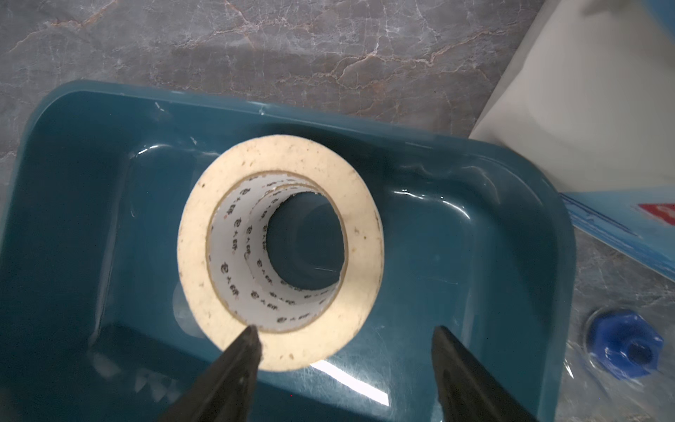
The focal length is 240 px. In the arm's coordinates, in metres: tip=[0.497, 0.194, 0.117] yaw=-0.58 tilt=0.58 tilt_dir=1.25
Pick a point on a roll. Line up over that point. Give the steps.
Roll: pixel (237, 293)
Going straight down, the gripper lands at: (352, 317)
Error right in the image ≈ -0.070 m
Error up in the image ≈ 0.005 m
Image right, in the arm's axes = (cos(yaw), sin(yaw)) = (cos(-0.58), sin(-0.58)) = (0.836, -0.548)
Image up, in the arm's axes = (-sin(yaw), cos(yaw)) = (0.548, 0.836)
Move = error right * image right + error up * image up = -0.070 * (0.836, -0.548) + 0.005 * (0.548, 0.836) = (-0.056, 0.043) m
New position = tip + move = (0.497, 0.194) + (-0.056, 0.043) = (0.441, 0.237) m
Distance to move = sqrt((-0.056)^2 + 0.043^2) = 0.071 m
Already lined up (within 0.02 m)? 0.071 >= 0.02, so no
